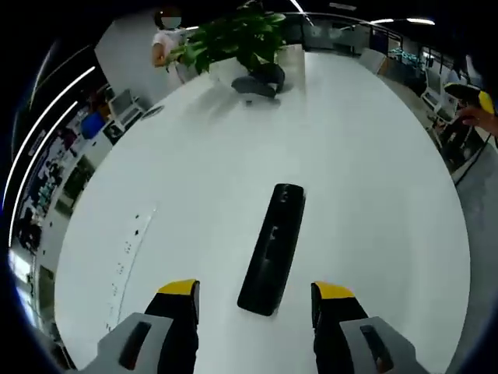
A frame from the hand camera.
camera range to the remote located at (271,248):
17cm
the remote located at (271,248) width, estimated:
4cm
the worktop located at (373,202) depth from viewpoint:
18cm
